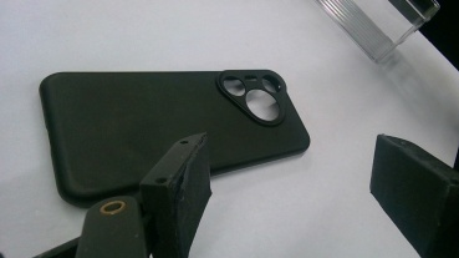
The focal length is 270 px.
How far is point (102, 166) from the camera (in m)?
0.136
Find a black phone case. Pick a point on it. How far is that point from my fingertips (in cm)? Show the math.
Where the fingertips would meet: pixel (287, 154), depth: about 11.2 cm
Black phone case: pixel (120, 115), depth: about 15.2 cm
Forward = object depth - fingertip depth = 15.2 - 11.2 = 4.0 cm
Right of the fingertips: about -9.1 cm
Down from the fingertips: about -2.1 cm
Straight-line distance = sqrt(forward^2 + right^2 + down^2) = sqrt(4.0^2 + (-9.1)^2 + (-2.1)^2) = 10.2 cm
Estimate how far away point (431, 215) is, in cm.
7.3
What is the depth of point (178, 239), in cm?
7.4
